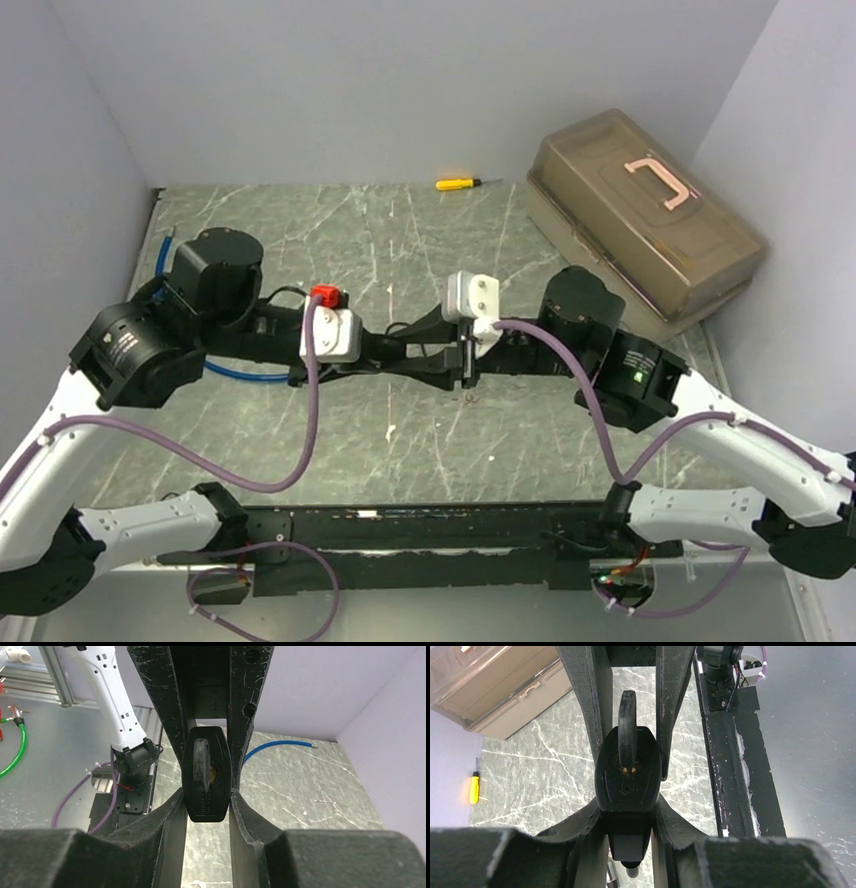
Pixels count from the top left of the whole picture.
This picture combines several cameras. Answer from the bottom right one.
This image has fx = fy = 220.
Q: the depth at the black padlock at x=627, y=782, in centimeters? Round it. Answer in JSON.
A: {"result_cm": 9}
Q: If you measured the key at x=626, y=721 with a tape, what would you get along its longest side, in centimeters? Round it. Answer in JSON.
A: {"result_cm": 3}
Q: From where this photo was taken, how far away is the key at x=626, y=721, in centimeters? Round it. Answer in JSON.
A: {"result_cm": 9}
